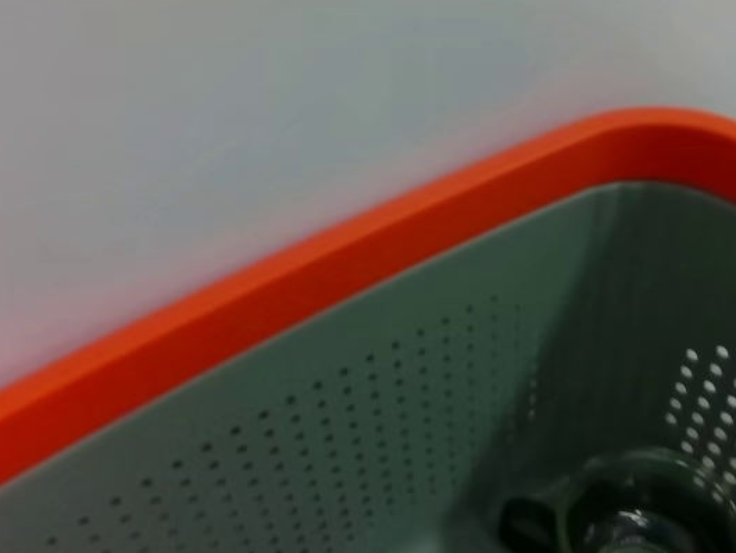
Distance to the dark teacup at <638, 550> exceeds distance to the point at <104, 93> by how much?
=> 17.0 cm
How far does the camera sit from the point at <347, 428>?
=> 30.5 cm
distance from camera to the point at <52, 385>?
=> 22.5 cm
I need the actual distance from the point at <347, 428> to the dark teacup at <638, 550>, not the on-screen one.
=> 15.6 cm
